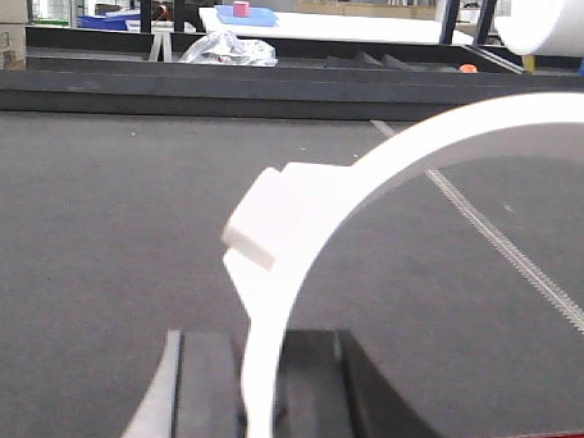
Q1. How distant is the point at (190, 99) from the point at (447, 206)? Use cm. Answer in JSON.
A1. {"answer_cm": 53.5}

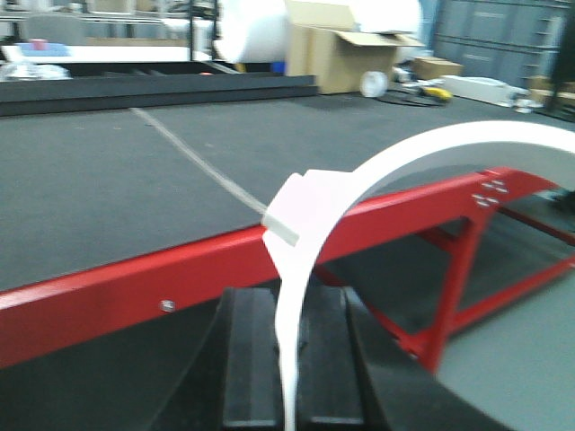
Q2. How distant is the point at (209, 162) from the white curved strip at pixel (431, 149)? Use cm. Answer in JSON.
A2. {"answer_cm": 94.6}

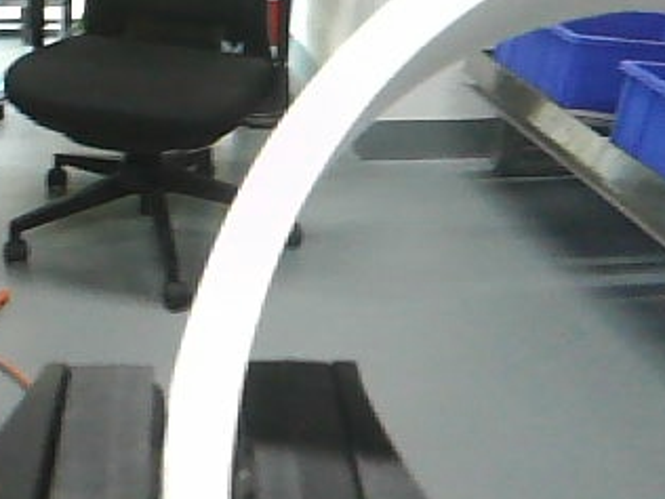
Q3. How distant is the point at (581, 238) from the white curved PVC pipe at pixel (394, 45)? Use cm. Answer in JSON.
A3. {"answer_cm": 247.7}

